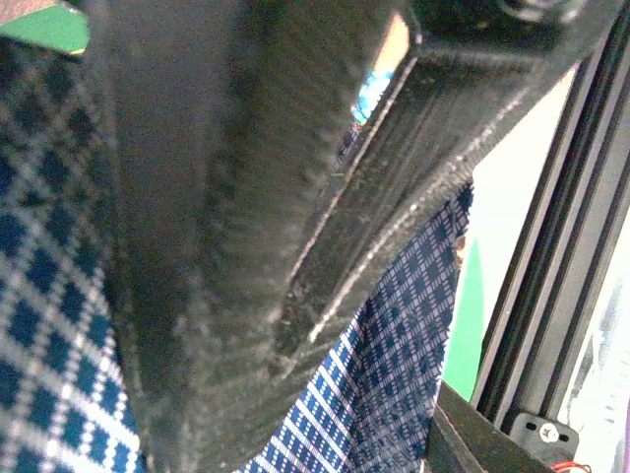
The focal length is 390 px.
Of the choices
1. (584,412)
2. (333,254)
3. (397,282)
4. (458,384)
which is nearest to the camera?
(333,254)

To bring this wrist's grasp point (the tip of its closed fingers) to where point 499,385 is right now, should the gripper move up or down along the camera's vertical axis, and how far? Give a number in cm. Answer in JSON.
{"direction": "down", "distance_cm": 9.9}

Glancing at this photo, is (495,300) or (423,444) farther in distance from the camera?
(495,300)

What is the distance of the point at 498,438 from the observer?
0.202ft

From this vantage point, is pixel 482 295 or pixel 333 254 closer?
pixel 333 254

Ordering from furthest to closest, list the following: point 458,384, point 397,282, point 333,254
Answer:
point 458,384 → point 397,282 → point 333,254

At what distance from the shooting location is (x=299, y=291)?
0.047 metres

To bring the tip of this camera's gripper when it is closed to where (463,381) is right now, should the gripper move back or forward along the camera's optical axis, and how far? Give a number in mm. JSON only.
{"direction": "forward", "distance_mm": 236}

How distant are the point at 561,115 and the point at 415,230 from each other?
0.387m

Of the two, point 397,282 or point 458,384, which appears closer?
point 397,282

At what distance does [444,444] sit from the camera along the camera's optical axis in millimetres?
62

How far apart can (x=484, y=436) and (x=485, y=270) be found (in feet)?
0.986

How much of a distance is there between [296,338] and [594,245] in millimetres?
403

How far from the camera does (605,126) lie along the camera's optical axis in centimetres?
35.8

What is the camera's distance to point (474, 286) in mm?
333

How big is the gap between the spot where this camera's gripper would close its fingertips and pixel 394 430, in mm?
29

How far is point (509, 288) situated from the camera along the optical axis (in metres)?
0.353

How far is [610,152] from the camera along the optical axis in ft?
1.171

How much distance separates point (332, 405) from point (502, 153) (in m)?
0.332

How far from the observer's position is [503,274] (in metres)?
0.342

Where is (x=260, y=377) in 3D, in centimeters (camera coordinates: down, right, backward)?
(1.6, -0.7, -4.5)

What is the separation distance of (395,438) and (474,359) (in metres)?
0.298

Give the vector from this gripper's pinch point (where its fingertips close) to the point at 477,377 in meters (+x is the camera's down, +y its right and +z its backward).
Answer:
(0.092, 0.145, -0.257)

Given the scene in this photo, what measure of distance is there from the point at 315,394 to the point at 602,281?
0.391 metres

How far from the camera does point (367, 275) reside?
4.8 cm

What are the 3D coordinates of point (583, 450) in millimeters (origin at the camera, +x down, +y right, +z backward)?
(195, 244, -353)

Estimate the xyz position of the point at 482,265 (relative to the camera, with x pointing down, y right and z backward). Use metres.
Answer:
(0.022, 0.144, -0.337)
